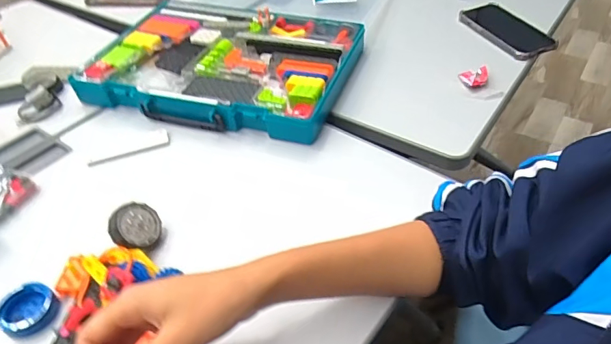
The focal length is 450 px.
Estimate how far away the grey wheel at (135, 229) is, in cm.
45.8
